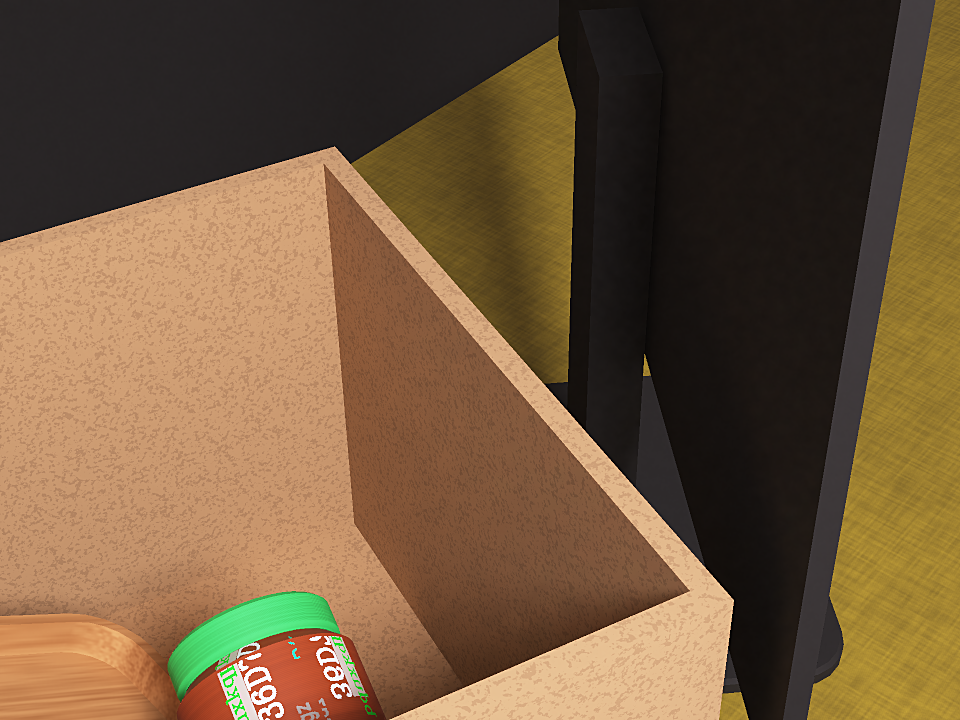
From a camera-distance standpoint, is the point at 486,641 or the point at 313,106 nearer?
the point at 486,641

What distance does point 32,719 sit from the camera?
0.62 m

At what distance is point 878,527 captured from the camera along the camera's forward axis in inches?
33.19

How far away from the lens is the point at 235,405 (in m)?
0.76

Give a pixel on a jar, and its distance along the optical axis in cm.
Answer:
(272,665), 56.1 cm

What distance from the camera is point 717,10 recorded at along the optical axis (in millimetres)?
551

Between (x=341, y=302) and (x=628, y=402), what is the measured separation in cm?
13.7

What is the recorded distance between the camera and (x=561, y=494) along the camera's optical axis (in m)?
0.58

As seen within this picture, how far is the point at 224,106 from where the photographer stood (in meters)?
1.40

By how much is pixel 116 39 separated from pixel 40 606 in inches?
24.42

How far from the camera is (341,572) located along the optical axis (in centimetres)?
81.9

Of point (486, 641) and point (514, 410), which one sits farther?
point (486, 641)

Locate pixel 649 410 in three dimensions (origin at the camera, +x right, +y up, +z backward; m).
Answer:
(0.092, -0.027, -0.900)

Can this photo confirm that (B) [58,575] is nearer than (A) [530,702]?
No

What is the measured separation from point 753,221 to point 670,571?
0.11 meters

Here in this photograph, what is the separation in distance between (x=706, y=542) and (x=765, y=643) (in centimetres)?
8.9

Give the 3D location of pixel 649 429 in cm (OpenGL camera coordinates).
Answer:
(9.1, -3.7, -88.8)

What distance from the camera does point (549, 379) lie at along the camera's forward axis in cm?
93.6
